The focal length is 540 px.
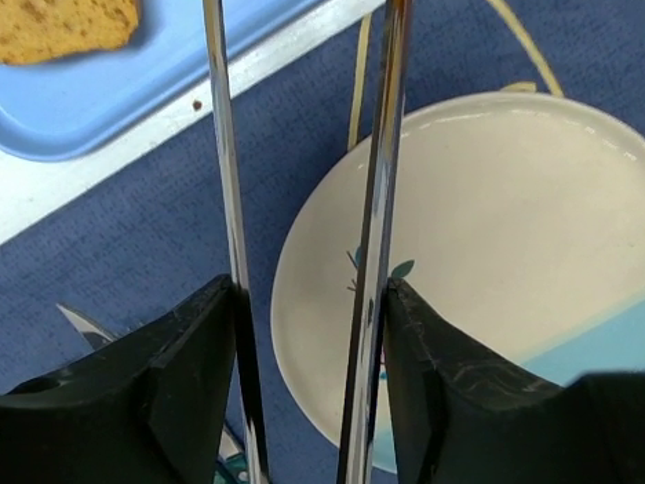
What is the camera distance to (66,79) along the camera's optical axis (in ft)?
0.731

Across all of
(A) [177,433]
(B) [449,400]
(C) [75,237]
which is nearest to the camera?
(B) [449,400]

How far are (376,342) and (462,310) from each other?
0.142 meters

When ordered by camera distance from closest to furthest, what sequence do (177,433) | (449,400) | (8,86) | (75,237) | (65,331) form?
(449,400) → (177,433) → (8,86) → (75,237) → (65,331)

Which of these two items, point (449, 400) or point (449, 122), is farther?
point (449, 122)

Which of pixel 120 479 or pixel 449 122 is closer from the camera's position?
pixel 120 479

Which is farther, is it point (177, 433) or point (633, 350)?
point (633, 350)

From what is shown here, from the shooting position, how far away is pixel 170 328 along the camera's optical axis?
0.104 m

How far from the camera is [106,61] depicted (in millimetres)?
221

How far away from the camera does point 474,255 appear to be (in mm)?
257

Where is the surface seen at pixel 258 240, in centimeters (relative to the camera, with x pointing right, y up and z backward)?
(-3.0, 0.1, -25.2)

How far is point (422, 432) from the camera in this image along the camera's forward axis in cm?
8.4

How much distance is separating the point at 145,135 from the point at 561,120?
0.182 metres

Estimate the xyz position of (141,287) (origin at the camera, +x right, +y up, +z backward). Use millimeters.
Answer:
(-86, -22, -258)

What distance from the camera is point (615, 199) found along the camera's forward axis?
25.0cm

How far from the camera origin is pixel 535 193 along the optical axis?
24.7 centimetres

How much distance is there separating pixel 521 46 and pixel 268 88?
10.9cm

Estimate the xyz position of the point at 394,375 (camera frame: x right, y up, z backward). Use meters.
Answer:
(0.016, -0.029, -0.120)

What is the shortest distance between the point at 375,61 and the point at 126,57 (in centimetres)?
10.3

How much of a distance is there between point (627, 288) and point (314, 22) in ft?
0.655

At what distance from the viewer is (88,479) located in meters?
0.062

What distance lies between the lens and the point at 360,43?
219mm

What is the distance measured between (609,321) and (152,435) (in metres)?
0.260
